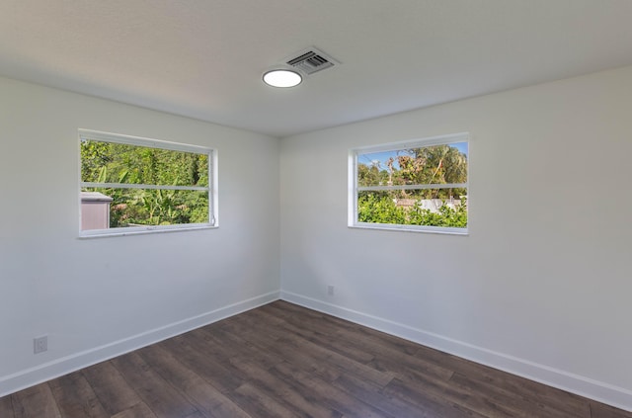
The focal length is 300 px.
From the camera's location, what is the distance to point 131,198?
9.93 ft

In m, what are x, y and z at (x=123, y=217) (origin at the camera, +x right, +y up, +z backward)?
(-1.93, -0.09, -2.97)

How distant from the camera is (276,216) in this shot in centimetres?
435

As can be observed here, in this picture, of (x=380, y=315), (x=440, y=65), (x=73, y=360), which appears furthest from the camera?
(x=380, y=315)

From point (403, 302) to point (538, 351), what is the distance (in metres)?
1.16

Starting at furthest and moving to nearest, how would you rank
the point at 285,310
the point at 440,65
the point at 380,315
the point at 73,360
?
the point at 285,310 → the point at 380,315 → the point at 73,360 → the point at 440,65

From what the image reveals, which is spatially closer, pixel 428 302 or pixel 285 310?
pixel 428 302

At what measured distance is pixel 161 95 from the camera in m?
2.59

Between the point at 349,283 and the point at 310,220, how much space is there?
0.97m

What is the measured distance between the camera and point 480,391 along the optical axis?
2250 millimetres

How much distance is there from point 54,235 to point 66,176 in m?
0.51

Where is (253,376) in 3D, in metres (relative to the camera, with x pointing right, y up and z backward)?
(-0.52, -1.40, -2.47)

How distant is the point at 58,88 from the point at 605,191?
4.30m

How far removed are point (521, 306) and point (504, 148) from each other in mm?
1336

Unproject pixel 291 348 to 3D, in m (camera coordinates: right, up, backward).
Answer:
(-0.24, -1.39, -2.94)

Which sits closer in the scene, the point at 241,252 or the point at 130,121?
the point at 130,121

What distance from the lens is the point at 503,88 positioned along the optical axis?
2.45 meters

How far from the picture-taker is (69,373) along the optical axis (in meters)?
2.49

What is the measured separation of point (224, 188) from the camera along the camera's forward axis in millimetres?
3672

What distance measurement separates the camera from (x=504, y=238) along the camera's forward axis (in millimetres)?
2539

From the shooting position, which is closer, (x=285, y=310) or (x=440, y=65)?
(x=440, y=65)

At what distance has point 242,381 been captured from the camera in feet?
7.89

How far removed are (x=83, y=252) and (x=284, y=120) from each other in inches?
91.9
